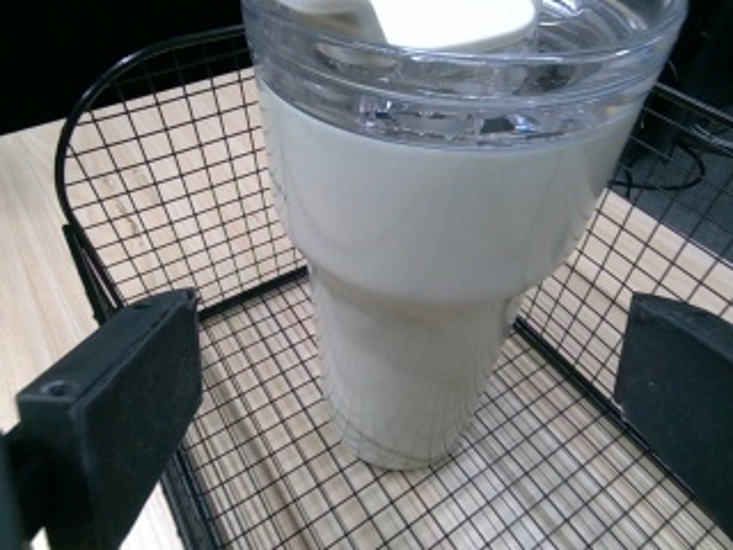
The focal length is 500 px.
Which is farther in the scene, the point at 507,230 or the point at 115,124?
the point at 115,124

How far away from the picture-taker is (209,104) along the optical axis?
49.5 cm

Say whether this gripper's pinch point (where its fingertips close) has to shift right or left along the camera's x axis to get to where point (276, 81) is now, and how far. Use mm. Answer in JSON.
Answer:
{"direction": "left", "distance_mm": 27}

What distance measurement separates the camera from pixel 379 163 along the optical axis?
104 millimetres

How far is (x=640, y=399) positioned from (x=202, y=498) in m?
0.213

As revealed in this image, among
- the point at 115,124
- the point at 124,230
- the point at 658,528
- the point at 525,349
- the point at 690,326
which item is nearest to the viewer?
the point at 690,326

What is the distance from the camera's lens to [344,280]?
13.6cm

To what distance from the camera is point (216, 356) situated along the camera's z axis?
295 mm

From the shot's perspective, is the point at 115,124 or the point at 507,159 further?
the point at 115,124

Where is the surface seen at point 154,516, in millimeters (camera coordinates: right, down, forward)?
(-101, 115, 234)

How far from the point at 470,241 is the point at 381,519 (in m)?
0.173

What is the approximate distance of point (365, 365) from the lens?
0.581 ft

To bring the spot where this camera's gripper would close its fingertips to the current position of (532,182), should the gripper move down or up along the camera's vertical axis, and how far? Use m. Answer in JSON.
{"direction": "up", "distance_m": 0.026}

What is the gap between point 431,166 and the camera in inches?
4.00

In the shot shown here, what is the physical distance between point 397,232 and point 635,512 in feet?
0.701

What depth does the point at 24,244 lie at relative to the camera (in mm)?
353

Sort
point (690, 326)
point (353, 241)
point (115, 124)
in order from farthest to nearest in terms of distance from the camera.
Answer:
point (115, 124) → point (353, 241) → point (690, 326)

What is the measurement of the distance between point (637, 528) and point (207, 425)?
0.219m

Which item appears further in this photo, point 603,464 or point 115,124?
point 115,124

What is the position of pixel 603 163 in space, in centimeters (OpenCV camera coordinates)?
(5.6, -2.6, 11.7)

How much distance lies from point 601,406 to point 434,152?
0.232 m

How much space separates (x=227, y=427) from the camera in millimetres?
262

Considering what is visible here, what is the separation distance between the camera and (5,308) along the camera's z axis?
0.314 meters

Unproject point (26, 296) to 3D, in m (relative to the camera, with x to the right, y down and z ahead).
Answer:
(-0.223, 0.014, 0.321)

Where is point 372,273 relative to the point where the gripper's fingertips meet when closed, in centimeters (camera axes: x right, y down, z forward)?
(-0.6, -0.7, 1.5)

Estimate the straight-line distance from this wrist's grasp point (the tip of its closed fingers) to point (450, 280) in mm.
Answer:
19

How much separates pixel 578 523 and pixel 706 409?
0.647 ft
